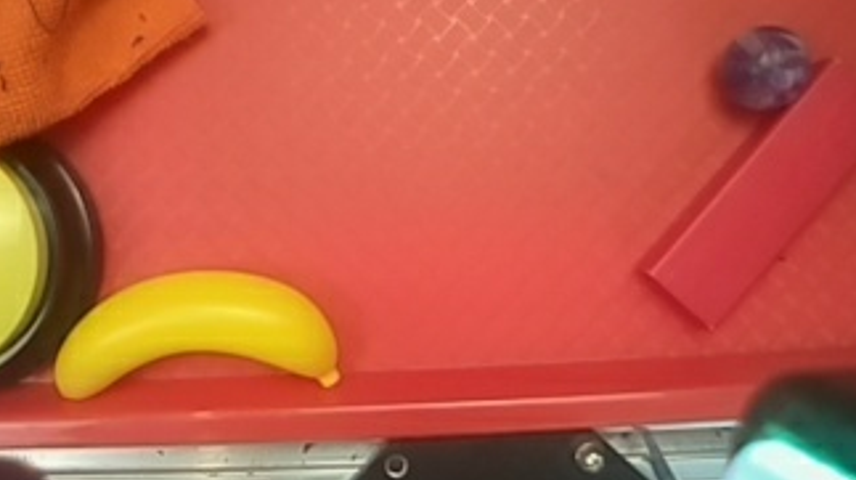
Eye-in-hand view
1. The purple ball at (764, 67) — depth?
approximately 25.9 cm
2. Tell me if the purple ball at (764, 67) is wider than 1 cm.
yes
